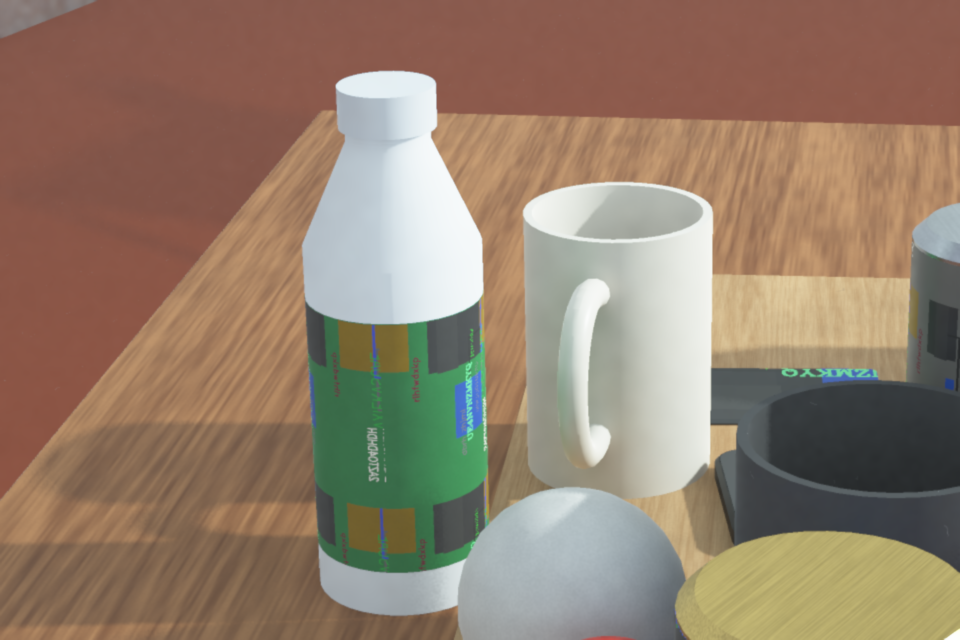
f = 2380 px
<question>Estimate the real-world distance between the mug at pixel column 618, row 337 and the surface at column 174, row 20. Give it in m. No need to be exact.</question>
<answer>approximately 3.54 m</answer>
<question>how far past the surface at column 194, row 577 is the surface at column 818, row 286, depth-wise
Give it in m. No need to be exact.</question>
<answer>approximately 0.24 m</answer>
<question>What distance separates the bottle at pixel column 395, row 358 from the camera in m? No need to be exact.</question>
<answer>approximately 0.72 m</answer>
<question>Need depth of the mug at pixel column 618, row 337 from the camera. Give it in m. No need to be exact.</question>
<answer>approximately 0.81 m</answer>
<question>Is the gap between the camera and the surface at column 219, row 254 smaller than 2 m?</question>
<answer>yes</answer>
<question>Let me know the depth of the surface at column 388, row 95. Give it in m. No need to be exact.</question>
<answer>approximately 0.71 m</answer>
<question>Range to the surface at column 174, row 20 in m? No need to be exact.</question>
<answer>approximately 4.25 m</answer>
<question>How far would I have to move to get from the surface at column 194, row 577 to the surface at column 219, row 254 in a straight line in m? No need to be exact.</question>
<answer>approximately 0.32 m</answer>
